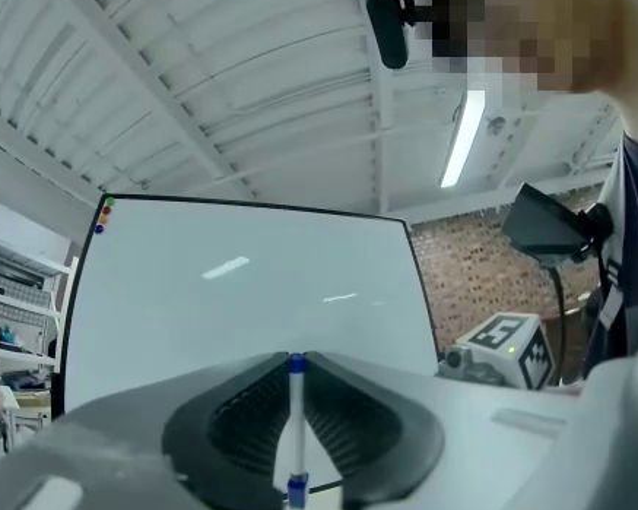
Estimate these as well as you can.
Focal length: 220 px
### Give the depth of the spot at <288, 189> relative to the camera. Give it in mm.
The spot at <288, 189> appears at a camera distance of 2359 mm.

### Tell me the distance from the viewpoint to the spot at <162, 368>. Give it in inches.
From where the picture was taken, the spot at <162, 368> is about 16.9 in away.

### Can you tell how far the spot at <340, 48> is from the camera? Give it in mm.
From the lens, the spot at <340, 48> is about 1096 mm away.

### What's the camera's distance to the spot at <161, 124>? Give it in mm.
The range from the camera to the spot at <161, 124> is 1305 mm.

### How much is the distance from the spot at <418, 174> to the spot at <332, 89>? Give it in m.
Going straight from the spot at <418, 174> to the spot at <332, 89> covers 1.464 m.

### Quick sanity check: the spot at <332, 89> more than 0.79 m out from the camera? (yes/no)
yes

